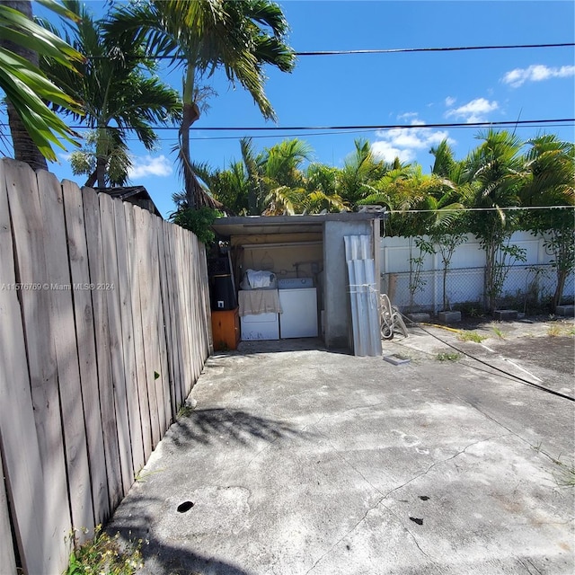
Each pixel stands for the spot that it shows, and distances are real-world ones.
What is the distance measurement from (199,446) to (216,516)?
0.86m

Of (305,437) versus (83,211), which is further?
(305,437)

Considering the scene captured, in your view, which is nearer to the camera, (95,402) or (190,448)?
(95,402)

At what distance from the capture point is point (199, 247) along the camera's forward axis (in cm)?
518

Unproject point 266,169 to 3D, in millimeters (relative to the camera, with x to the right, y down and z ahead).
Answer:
(-649, -3630, 9688)

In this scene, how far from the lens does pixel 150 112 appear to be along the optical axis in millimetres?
7047

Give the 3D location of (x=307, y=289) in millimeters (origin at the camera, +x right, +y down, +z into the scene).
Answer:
(453, 50, 7059)

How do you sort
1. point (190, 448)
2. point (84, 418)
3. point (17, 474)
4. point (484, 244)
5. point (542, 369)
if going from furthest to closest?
1. point (484, 244)
2. point (542, 369)
3. point (190, 448)
4. point (84, 418)
5. point (17, 474)

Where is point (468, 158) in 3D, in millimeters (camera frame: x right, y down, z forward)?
(4844, -3450, 8438)

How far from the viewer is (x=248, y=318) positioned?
6918mm

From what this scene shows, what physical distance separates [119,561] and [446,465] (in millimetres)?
2187

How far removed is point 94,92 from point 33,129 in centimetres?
644

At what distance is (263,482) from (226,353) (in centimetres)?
389

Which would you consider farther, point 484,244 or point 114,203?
point 484,244

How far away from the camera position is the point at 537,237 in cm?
852

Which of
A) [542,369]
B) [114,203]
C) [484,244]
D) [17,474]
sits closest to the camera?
[17,474]

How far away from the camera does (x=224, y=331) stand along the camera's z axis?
20.5 ft

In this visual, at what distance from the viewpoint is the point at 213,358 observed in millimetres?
5641

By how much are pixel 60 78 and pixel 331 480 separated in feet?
23.4

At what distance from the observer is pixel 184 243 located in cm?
409

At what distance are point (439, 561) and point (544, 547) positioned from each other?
23.8 inches

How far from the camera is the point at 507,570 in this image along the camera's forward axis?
5.13ft

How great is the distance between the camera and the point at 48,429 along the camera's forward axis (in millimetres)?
1357
